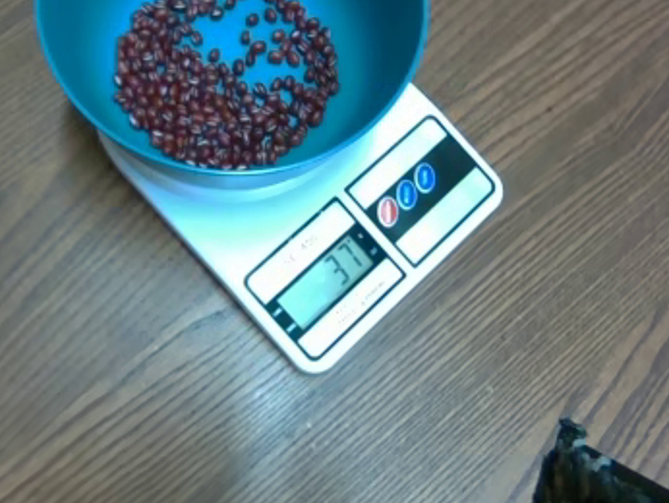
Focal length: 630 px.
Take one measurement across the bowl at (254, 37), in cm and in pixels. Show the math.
Physical span ≈ 16.1 cm
Edges: (39, 37), (424, 37)
Span in pixels = 424 - 39 = 385 px
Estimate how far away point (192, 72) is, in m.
0.319
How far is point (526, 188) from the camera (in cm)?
35.9
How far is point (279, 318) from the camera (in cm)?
31.5
